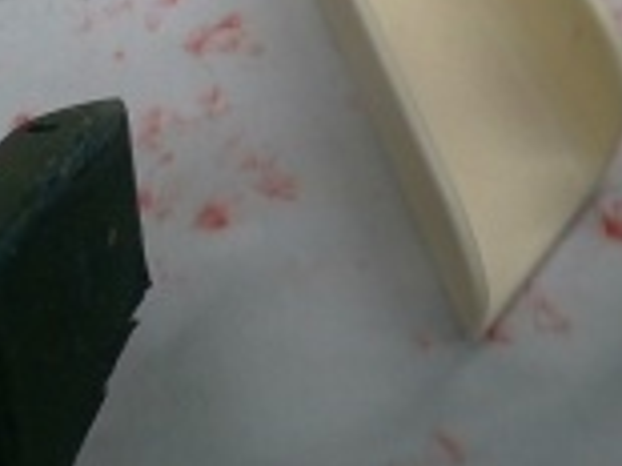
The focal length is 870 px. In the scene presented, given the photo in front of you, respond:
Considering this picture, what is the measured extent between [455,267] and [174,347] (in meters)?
0.037

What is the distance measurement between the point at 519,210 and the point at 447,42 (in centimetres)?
2.7

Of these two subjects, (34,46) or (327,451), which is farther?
(34,46)

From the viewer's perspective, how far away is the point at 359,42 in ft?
0.386

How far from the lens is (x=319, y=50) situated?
0.124 metres

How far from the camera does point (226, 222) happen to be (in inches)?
4.60

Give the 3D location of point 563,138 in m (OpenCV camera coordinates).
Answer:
(0.035, -0.013, 0.116)

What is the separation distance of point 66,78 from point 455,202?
59 millimetres

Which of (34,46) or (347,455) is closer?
(347,455)

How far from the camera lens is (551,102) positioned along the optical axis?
11.8cm

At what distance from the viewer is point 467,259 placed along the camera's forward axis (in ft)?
0.344

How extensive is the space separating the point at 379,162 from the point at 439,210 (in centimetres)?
1.3

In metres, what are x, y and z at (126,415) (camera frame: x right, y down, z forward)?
(-0.022, 0.022, 0.110)

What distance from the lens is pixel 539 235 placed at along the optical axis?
0.112 metres

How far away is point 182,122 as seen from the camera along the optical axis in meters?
0.122

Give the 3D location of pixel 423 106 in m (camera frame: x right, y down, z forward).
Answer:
(0.016, -0.017, 0.119)

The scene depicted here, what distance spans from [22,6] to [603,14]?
84 mm

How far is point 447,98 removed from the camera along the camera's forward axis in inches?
4.70

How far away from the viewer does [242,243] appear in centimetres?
11.6
